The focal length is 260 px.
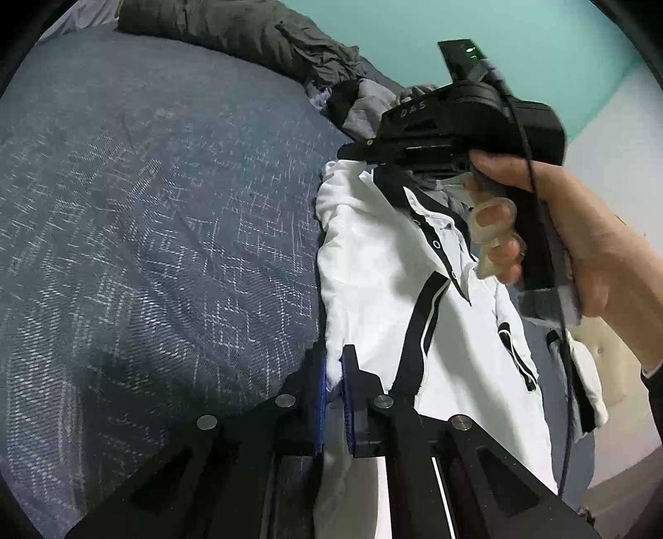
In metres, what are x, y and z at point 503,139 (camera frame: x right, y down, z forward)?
(0.096, -0.080, 0.103)

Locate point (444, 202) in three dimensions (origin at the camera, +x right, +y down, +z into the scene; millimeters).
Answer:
(229, -162, 469)

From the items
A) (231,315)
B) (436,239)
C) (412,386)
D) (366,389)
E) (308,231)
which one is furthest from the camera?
(436,239)

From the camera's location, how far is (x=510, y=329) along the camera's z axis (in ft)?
1.10

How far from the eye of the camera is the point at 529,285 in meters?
0.12

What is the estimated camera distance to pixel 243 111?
229 millimetres

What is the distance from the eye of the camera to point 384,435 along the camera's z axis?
6.5 cm

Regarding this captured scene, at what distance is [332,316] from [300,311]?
0.056ft

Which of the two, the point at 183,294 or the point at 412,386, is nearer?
the point at 183,294

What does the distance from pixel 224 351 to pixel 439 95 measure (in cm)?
17.2

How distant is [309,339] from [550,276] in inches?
5.55

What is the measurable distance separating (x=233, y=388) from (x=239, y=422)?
0.084ft

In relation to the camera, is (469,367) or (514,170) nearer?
(514,170)

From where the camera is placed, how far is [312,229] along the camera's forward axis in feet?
0.58

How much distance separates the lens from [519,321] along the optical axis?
0.38 meters

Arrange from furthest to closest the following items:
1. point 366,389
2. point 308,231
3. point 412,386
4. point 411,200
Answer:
point 411,200, point 308,231, point 412,386, point 366,389

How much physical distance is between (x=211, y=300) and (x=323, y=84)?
0.55 m

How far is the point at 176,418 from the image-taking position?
68mm

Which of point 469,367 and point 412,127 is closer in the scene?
point 412,127

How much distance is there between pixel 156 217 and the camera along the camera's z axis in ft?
0.35

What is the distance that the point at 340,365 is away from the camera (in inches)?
4.46

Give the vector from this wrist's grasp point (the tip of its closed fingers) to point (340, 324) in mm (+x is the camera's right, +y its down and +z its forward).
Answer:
(5, -13, -1)

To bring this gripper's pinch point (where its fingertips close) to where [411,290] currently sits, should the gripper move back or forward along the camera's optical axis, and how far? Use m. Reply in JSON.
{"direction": "forward", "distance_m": 0.060}

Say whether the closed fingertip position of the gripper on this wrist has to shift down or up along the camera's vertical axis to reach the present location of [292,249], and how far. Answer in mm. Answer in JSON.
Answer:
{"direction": "up", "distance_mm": 54}

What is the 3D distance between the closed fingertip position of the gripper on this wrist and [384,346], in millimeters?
33

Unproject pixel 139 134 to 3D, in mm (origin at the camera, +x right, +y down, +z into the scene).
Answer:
(-144, -110, 125)

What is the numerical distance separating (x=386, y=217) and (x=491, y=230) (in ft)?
0.37
